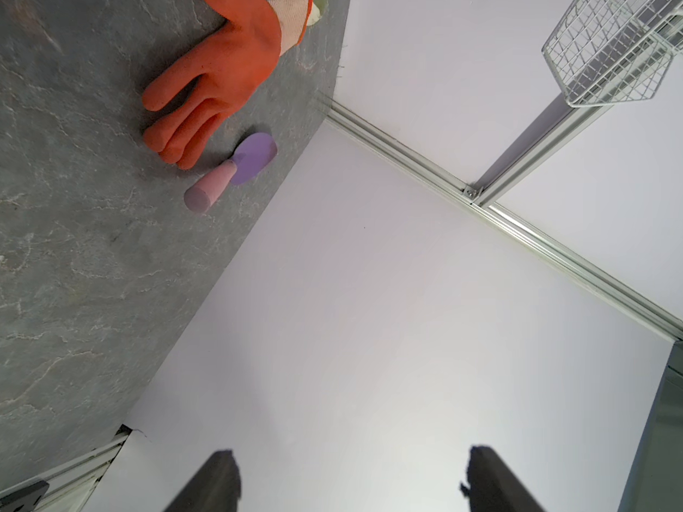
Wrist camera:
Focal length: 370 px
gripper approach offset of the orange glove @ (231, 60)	28.4 centimetres
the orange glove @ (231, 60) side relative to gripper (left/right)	left
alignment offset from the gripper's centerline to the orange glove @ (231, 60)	9.1 centimetres to the left; 9.1 centimetres up
